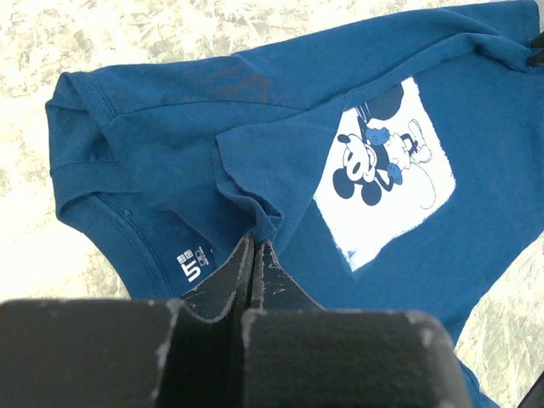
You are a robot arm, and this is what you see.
Let me check the distance from the surface at 500,283 to the surface at 125,213. I need it in inches.
16.7 inches.
Please verify whether the lens is less than 9 inches from the surface at 484,82.
No.
Out of the surface at 416,42 and the surface at 125,213, which one is the farther away?
The surface at 416,42.
Which one is more distant from the lens: the surface at 500,283 or the surface at 39,218?
The surface at 500,283.
For this image, is the camera closer to the surface at 407,201 or not, when compared with the surface at 61,343?
No.
